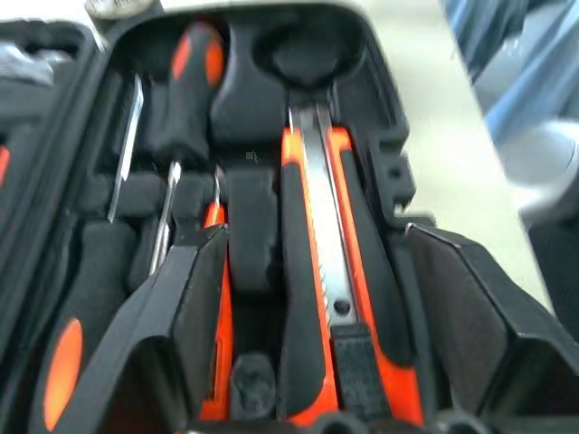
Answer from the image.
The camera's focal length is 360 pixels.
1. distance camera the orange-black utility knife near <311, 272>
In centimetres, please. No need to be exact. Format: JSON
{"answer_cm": 12}
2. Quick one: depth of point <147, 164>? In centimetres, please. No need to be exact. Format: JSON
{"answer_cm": 16}
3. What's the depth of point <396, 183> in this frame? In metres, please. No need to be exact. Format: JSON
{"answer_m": 0.13}
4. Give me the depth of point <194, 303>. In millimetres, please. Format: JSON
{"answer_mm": 68}
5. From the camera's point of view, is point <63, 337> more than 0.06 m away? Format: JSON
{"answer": true}
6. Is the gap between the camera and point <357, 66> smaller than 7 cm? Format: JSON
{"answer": false}
